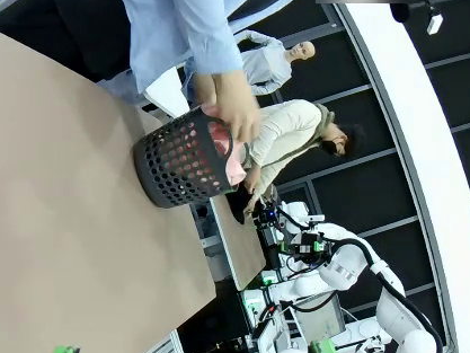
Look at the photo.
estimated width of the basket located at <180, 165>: 24 centimetres
